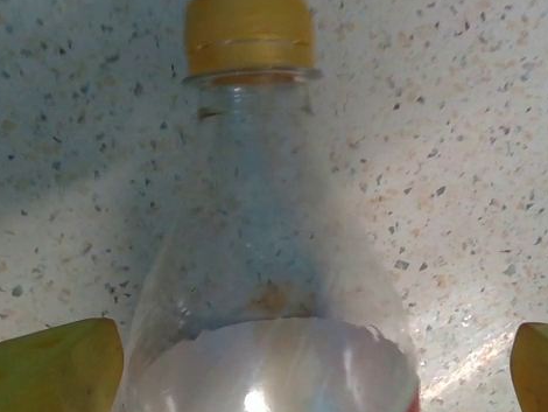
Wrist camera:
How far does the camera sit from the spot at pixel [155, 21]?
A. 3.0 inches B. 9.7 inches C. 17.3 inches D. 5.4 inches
D.
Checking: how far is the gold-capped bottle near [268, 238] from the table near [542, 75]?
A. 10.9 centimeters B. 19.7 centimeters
A.
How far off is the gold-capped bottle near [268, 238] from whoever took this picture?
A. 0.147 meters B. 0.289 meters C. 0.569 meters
A.
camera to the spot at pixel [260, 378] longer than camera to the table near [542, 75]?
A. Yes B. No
B.
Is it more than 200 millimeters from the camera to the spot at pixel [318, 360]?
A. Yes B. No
B.
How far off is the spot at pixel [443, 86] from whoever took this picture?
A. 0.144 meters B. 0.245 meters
A.
